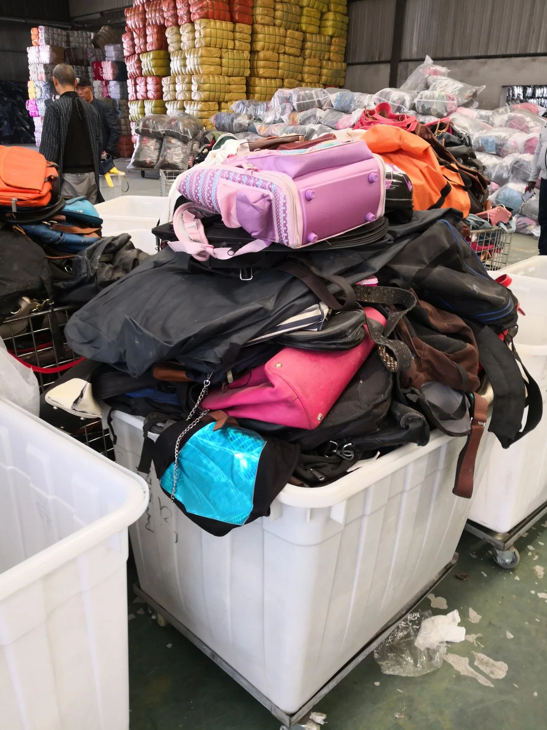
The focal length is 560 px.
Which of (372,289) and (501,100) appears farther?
(501,100)

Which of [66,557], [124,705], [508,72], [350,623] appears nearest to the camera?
[66,557]

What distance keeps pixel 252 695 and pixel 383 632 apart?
344mm

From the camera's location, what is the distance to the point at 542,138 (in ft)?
11.9

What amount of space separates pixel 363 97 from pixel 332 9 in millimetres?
3208

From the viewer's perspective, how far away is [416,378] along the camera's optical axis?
1065mm

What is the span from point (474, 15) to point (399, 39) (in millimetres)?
1371

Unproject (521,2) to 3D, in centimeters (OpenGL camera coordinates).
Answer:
(329, 481, -741)

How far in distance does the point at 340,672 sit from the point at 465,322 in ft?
2.71

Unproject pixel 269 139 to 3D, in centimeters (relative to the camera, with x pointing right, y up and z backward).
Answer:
(-1, 59, -145)

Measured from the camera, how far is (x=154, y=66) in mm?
8641

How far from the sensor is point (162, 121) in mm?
7375

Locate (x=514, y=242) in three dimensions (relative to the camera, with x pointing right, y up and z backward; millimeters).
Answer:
(2304, 1167, -5340)

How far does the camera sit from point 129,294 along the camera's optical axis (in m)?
1.14

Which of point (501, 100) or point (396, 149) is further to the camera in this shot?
point (501, 100)

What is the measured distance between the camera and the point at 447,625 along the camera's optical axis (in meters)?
1.44

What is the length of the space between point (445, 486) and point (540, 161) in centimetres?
325

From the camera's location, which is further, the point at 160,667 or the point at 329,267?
the point at 160,667

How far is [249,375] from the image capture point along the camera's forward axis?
1042 mm

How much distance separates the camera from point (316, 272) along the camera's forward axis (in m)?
1.05

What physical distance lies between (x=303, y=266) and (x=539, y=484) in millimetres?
1164

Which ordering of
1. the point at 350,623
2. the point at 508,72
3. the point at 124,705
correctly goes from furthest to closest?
the point at 508,72 → the point at 350,623 → the point at 124,705

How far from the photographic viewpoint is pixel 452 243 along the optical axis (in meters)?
1.23
